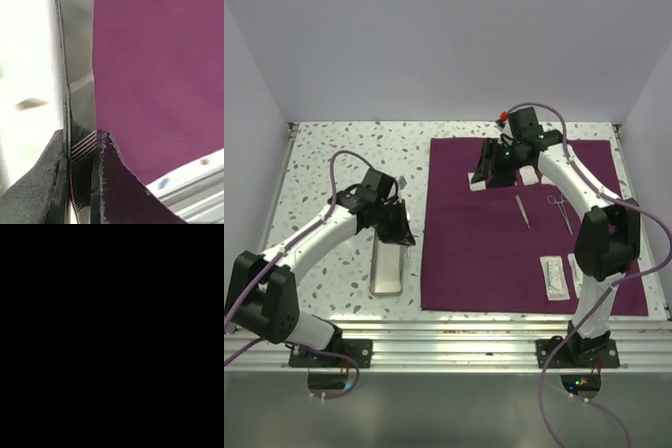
Query: Estimate the distance from the camera to the thin flat steel instrument at (73, 2). Report lengths in cm.
Result: The thin flat steel instrument at (73, 2) has a depth from the camera of 10.8 centimeters.
Query: Of the two, the spot at pixel (150, 11) and the spot at pixel (174, 192), which is closest to the camera?
Result: Of the spot at pixel (150, 11) and the spot at pixel (174, 192), the lower depth value goes to the spot at pixel (150, 11).
Query: Could you estimate how far the spot at pixel (35, 14) is from the camera (cm)?
Result: The spot at pixel (35, 14) is at a depth of 21.2 centimeters.
Query: what depth is the spot at pixel (137, 191) at
Report lengths in cm.
Result: The spot at pixel (137, 191) appears at a camera distance of 9.2 centimeters.
Query: How far back from the lens is the spot at pixel (54, 24) (cm)?
Result: The range from the camera to the spot at pixel (54, 24) is 22.0 centimeters.
Query: Depth-wise, which is further back, the spot at pixel (103, 30) or the spot at pixel (212, 30)?
Result: Comparing how far the spot at pixel (103, 30) and the spot at pixel (212, 30) are from the camera, the farther is the spot at pixel (212, 30).
Query: Estimate the distance that separates the spot at pixel (54, 24) and the spot at pixel (103, 30). Report lengths in cm.
Result: The vector from the spot at pixel (54, 24) to the spot at pixel (103, 30) has a length of 2.9 centimeters.
